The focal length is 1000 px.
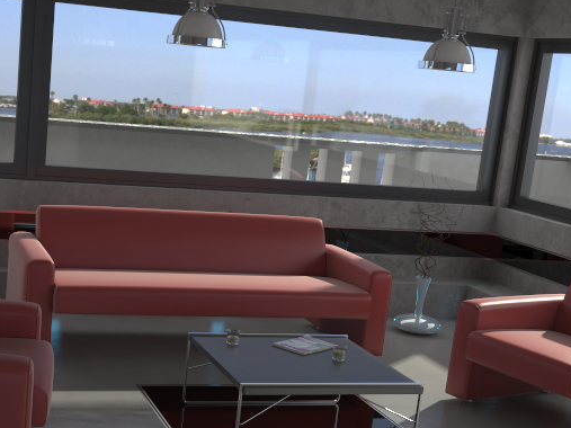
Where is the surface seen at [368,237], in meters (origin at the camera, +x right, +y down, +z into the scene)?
(0.72, 0.21, 8.91)

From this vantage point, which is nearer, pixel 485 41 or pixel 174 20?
pixel 174 20

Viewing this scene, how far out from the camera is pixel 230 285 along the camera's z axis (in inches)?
267

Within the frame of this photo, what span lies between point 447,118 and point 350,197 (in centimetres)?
115

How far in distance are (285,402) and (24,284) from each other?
182 centimetres

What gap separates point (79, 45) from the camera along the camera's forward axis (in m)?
7.85

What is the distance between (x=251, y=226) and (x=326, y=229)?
4.17 ft

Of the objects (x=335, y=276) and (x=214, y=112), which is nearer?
(x=335, y=276)

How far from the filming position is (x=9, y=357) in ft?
13.4

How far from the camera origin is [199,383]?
20.5 ft

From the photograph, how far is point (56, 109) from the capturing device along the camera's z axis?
7861mm

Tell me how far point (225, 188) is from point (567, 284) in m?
2.88

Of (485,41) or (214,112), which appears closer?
(214,112)

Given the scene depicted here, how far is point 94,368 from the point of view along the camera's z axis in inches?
247

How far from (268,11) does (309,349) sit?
3565 millimetres

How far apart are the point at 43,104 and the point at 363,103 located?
277 centimetres

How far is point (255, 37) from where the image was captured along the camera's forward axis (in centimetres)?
838

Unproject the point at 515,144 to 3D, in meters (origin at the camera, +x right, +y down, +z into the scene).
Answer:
(2.04, -0.61, 9.29)

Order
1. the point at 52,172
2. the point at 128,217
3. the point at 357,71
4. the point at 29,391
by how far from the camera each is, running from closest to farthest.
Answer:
1. the point at 29,391
2. the point at 128,217
3. the point at 52,172
4. the point at 357,71

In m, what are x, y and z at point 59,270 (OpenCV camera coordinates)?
(-1.55, 0.39, 6.75)

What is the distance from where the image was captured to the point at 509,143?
30.4ft

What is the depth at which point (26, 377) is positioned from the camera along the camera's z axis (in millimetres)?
4046

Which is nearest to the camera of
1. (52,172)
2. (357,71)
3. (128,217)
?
(128,217)
